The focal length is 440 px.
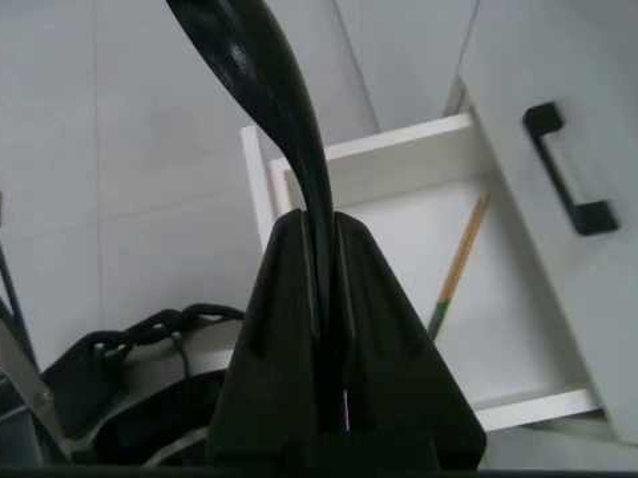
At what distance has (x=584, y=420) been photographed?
16.35 inches

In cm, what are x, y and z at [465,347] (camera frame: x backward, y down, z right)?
(-55.8, 13.5, 18.1)

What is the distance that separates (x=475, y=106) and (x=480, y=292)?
9.42 inches

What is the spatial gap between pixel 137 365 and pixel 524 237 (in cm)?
64.4

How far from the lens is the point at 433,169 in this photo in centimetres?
58.6

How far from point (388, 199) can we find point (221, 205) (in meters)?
0.577

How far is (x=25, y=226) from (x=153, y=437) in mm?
789

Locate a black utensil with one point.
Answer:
[262, 93]

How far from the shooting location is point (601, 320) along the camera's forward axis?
0.342 meters

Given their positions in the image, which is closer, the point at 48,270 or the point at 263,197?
the point at 263,197

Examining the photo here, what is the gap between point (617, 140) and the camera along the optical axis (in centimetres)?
27.9

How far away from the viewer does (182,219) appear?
1.094 metres

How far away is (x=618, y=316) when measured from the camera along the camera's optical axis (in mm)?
322

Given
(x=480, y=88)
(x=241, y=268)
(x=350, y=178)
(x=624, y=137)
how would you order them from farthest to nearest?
1. (x=241, y=268)
2. (x=350, y=178)
3. (x=480, y=88)
4. (x=624, y=137)

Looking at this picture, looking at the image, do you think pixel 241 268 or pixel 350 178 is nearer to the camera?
pixel 350 178

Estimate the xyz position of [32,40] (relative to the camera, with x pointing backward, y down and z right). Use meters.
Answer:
(-1.387, -0.672, -0.968)

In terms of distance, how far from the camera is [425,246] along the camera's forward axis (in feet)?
1.991

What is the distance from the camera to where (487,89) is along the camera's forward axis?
43.4 centimetres
